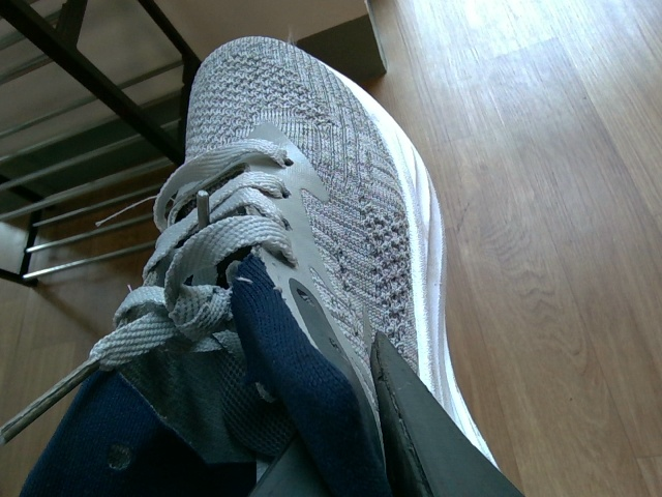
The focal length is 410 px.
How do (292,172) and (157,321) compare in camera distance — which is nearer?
(157,321)

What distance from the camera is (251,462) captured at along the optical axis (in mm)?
101

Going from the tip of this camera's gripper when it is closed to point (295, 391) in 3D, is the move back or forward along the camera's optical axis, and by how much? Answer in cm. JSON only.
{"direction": "back", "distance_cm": 3.2}

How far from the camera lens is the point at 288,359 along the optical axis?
71mm

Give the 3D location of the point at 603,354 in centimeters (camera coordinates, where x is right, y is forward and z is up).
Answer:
(32.9, 49.4, -12.2)

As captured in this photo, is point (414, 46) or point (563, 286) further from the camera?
point (414, 46)

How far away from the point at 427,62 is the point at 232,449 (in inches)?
28.74

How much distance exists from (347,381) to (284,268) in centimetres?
2.7

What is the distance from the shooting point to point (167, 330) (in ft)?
0.308

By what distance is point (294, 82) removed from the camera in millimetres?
161

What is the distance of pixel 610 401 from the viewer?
18.83 inches

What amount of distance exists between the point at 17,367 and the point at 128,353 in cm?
93.2

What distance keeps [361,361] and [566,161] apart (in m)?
0.606

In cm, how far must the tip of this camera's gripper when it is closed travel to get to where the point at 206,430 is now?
4.5

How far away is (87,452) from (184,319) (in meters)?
0.048

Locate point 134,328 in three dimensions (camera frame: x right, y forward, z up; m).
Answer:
(-0.045, 0.094, -0.017)

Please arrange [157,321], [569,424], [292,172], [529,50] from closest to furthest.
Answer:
[157,321]
[292,172]
[569,424]
[529,50]

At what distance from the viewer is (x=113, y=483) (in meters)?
0.102

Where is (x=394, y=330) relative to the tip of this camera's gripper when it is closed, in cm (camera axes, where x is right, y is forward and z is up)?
(1.0, 1.7, 0.0)

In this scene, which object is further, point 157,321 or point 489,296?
point 489,296

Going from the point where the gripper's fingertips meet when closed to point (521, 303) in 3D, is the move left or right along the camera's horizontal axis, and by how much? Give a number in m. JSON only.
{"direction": "right", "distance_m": 0.241}

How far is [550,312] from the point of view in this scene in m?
0.523

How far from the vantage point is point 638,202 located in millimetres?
528

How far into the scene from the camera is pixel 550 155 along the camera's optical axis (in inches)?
22.86

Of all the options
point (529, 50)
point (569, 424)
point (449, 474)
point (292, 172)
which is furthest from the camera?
point (529, 50)

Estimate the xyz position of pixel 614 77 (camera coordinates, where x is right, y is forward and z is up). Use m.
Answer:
(0.411, 0.591, 0.256)

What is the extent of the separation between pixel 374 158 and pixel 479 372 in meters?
0.462
